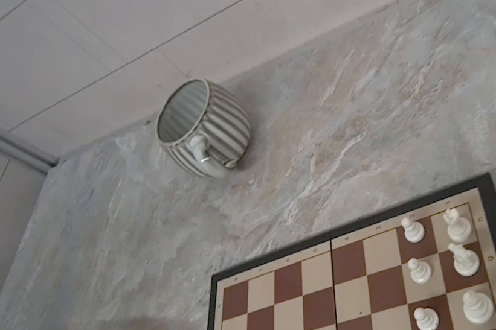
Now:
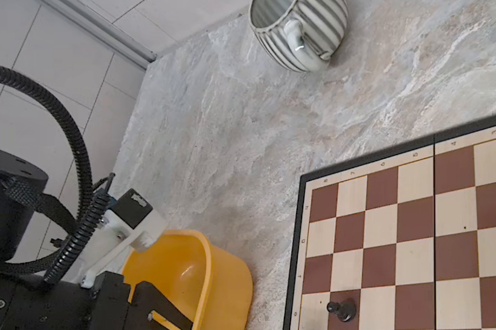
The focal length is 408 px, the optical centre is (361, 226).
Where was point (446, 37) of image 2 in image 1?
[335, 146]
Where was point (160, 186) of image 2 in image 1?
[62, 296]
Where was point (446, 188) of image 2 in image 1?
[343, 278]
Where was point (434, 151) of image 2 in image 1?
[331, 246]
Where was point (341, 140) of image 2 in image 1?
[250, 239]
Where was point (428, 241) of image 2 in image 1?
[331, 328]
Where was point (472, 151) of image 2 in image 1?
[361, 245]
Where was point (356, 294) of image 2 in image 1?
out of view
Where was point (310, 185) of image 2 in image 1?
[222, 284]
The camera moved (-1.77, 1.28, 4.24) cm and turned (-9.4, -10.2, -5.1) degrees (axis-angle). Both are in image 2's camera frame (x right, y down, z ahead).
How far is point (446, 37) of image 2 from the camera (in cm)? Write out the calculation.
In image 1: (335, 146)
Lens distortion: small, but non-square pixels can throw off triangulation
Estimated depth ≈ 37.3 cm
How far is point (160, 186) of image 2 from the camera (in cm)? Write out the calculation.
In image 1: (62, 296)
Lens distortion: small, but non-square pixels can throw off triangulation
Estimated depth ≈ 60.2 cm
